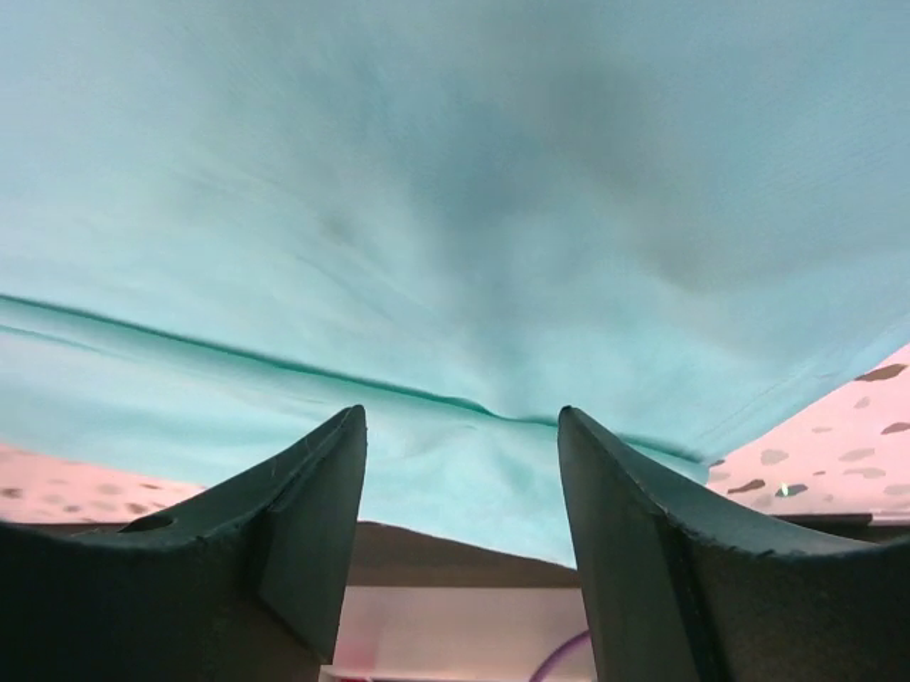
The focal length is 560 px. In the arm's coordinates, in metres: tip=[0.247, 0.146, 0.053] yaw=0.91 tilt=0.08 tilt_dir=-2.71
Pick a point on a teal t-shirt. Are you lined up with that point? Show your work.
Teal t-shirt: pixel (427, 185)
Going straight down, the gripper lands at: (472, 297)
Error right in the image ≈ -0.011 m
Error up in the image ≈ 0.042 m
Image right, in the arm's axes = (cos(yaw), sin(yaw)) = (cos(0.91), sin(0.91)) = (0.614, 0.790)
Image up, in the arm's axes = (-sin(yaw), cos(yaw)) = (-0.790, 0.614)
Move = error right * image right + error up * image up = -0.011 * (0.614, 0.790) + 0.042 * (-0.790, 0.614) = (-0.040, 0.017) m
New position = tip + move = (0.247, 0.146) + (-0.040, 0.017) = (0.207, 0.163) m
Length of the move = sqrt((-0.040)^2 + 0.017^2) = 0.043 m
Lined up (within 0.02 m)? 0.043 >= 0.02, so no
